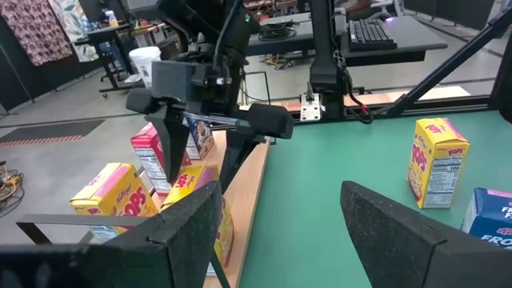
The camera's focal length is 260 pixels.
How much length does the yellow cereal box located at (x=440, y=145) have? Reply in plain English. Roughly 13.6 centimeters.
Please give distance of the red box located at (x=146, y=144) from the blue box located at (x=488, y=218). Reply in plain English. About 42.4 centimeters, straight-line.
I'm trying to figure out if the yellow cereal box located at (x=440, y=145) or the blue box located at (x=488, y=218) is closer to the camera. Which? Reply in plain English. The blue box is in front.
